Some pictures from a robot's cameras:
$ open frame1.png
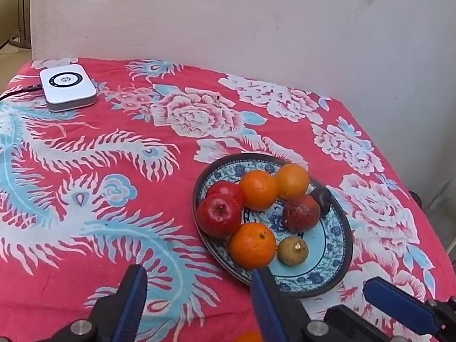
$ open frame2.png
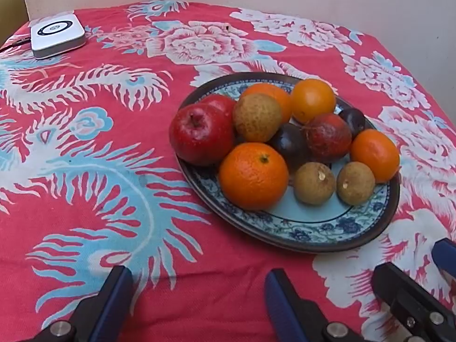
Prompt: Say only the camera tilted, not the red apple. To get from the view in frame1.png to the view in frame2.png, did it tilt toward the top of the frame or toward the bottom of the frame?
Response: toward the bottom of the frame

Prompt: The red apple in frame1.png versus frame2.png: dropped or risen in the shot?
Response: dropped

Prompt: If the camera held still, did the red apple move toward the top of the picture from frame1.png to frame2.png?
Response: yes

